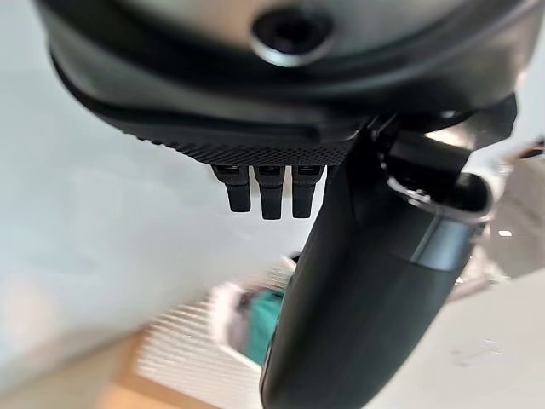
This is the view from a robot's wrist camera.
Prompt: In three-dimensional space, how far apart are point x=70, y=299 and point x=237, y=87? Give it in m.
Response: 0.362 m

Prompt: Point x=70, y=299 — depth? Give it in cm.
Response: 29.4 cm

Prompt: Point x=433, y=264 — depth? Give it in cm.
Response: 5.3 cm

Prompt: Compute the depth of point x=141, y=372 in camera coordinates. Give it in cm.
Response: 30.8 cm

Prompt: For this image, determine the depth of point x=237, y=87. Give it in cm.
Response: 4.8 cm

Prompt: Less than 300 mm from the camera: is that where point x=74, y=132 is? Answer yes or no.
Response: yes

